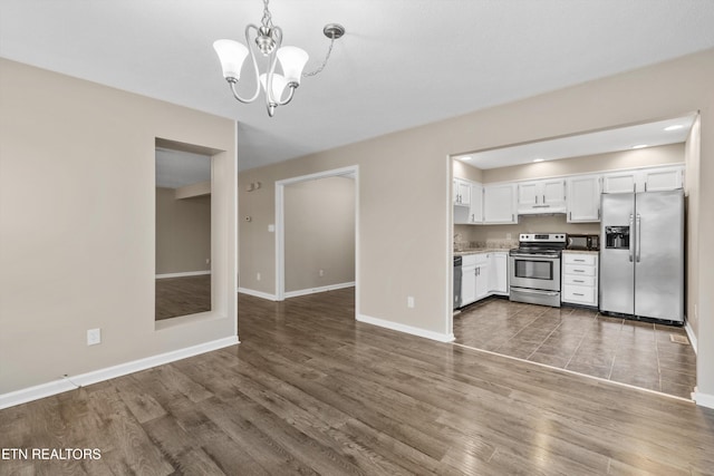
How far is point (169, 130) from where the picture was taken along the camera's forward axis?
10.5ft

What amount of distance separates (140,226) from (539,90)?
3776mm

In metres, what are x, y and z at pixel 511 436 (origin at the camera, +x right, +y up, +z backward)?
(0.93, -1.20, -2.00)

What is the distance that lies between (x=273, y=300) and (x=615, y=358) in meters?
4.79

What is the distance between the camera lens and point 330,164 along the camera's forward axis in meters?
4.90

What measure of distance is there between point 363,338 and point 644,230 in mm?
4029

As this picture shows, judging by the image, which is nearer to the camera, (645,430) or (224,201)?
(645,430)

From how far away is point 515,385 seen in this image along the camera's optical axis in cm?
265

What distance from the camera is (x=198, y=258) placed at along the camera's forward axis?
967 centimetres

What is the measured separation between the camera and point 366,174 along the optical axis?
4.48m

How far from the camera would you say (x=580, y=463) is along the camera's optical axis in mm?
1759

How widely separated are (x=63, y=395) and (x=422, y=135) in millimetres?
4093

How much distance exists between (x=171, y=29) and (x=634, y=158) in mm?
6046

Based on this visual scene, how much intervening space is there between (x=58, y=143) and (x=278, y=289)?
12.4 ft

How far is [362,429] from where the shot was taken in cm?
207

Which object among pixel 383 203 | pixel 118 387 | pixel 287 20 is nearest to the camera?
pixel 287 20

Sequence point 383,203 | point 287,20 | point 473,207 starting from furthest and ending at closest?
1. point 473,207
2. point 383,203
3. point 287,20

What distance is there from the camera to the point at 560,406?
2.33 meters

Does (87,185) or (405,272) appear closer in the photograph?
(87,185)

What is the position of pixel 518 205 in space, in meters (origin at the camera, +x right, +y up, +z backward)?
(2.91, 0.58, -5.95)

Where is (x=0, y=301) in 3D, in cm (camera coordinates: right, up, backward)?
(-256, -46, -237)

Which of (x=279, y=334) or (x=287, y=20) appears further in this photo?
(x=279, y=334)

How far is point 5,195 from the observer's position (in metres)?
2.38
